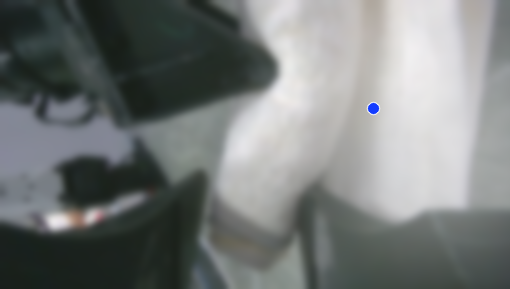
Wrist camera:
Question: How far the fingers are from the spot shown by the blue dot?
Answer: About 74 mm.

